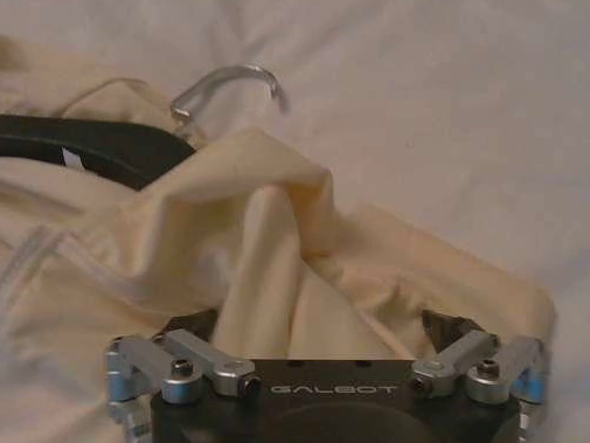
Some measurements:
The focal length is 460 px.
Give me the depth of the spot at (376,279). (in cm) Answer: About 22.3 cm from the camera.
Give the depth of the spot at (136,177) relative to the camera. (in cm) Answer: It's 22.9 cm away.
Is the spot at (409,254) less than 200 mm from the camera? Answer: No
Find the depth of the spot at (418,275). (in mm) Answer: Estimated at 229 mm.
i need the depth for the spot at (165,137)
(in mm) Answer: Close to 245 mm.
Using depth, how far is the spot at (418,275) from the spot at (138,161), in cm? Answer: About 15.3 cm apart.
